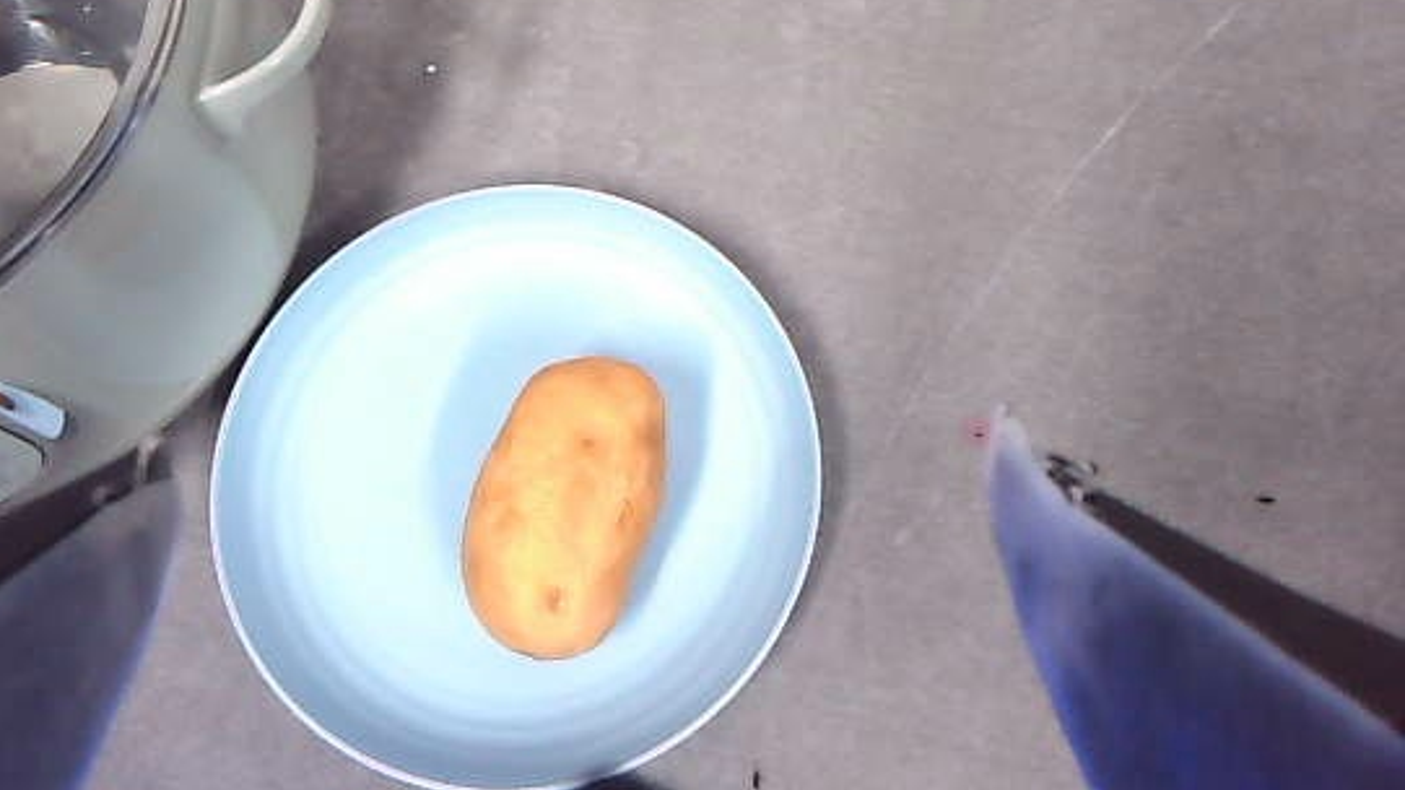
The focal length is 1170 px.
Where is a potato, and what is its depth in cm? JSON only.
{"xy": [564, 500], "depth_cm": 34.6}
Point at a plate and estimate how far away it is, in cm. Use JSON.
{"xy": [375, 393], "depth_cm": 41.7}
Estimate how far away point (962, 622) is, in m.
0.375
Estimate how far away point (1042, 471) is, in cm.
39.1
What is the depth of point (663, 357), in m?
0.414
